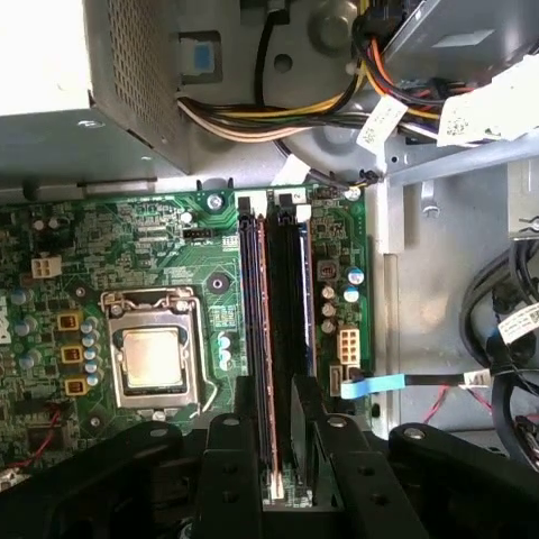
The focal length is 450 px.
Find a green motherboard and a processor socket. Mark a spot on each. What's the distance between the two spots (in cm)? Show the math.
Green motherboard: pixel (42, 294), depth ≈ 24.2 cm
Processor socket: pixel (154, 322), depth ≈ 23.8 cm
Gap across the image ≈ 6.4 cm
Depth gap = 24.2 − 23.8 = 0.4 cm
Distance = √(gap across the image² + depth gap²) = √(6.4² + 0.4²) = 6.4 cm
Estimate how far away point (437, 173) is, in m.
0.18
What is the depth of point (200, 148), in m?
0.24
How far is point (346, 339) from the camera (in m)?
0.23
